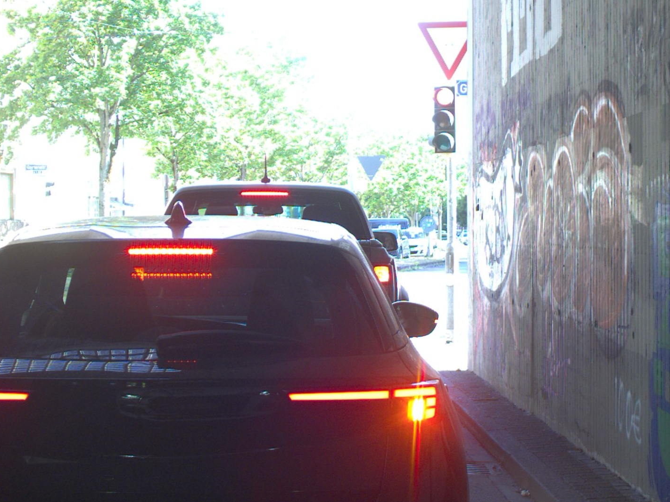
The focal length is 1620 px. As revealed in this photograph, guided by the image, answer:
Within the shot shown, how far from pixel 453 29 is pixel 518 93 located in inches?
250

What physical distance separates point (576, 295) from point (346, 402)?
6570 mm

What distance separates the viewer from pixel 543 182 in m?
12.1

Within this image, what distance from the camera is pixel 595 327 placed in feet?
32.9

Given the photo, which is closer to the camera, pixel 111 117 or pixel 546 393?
pixel 546 393

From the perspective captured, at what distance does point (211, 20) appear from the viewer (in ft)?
186

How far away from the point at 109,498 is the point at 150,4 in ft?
166

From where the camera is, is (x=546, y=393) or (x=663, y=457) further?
(x=546, y=393)

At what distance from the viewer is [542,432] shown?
36.3ft

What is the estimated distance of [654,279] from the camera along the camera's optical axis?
833 centimetres

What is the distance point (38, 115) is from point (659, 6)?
5047cm

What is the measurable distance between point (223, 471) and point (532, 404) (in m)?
8.51

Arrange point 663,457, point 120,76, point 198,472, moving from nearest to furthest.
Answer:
point 198,472, point 663,457, point 120,76

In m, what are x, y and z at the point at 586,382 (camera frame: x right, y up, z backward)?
(1.61, -0.84, -10.37)

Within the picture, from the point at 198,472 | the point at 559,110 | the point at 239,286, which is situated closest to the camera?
the point at 198,472

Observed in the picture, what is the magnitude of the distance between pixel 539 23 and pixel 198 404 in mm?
8362

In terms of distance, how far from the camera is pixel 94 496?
4264 mm

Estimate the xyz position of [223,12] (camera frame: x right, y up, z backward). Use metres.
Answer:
(-3.92, 8.30, -56.58)

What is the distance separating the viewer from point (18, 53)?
57160 millimetres

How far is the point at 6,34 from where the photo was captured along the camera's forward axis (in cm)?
6493

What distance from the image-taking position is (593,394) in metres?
10.0

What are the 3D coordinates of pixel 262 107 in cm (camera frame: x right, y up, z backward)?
(-308, 606, -6859)
